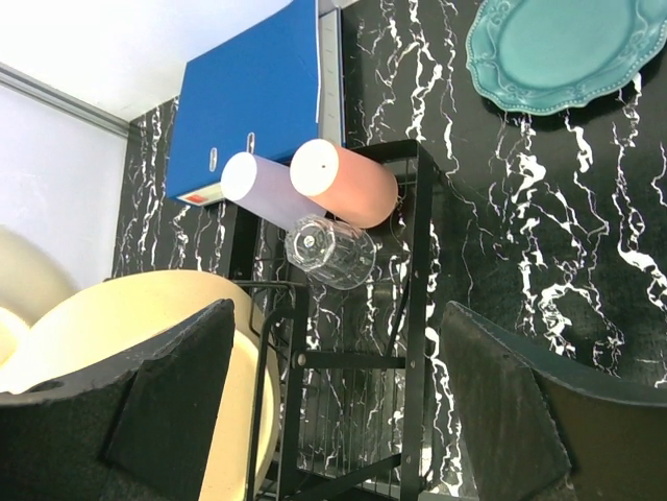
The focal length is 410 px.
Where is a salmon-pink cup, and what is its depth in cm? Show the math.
Position in the image: (346, 185)
Endpoints: (327, 211), (359, 154)
Size in the image = √((359 − 327)² + (211 − 154)²) = 65 px
True size ≈ 7.3 cm
Distance from the camera = focal length × true size / size in the image = 410 × 7.3 / 65 = 46.0 cm
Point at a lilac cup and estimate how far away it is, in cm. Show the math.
Position in the image: (262, 188)
Endpoints: (224, 167), (320, 215)
Size in the image = √((320 − 224)² + (215 − 167)²) = 107 px
True size ≈ 13.7 cm
Distance from the camera = focal length × true size / size in the image = 410 × 13.7 / 107 = 52.5 cm
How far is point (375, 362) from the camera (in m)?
0.379
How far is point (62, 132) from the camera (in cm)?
85.7
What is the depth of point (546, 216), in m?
0.439
